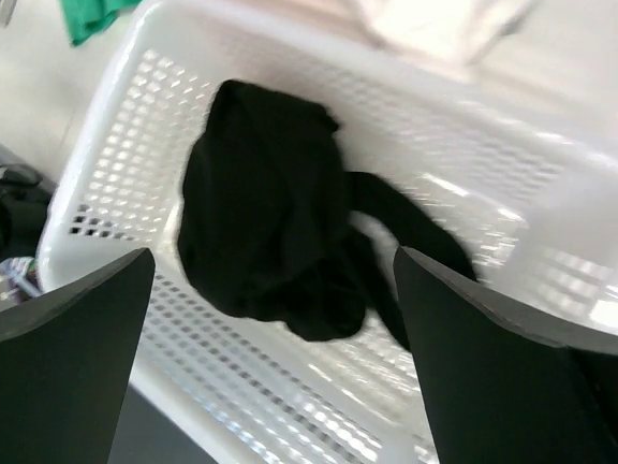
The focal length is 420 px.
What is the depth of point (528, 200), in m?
0.265
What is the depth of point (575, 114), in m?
0.279
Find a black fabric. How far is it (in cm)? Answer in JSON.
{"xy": [270, 248], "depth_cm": 28.6}
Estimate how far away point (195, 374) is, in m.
0.316
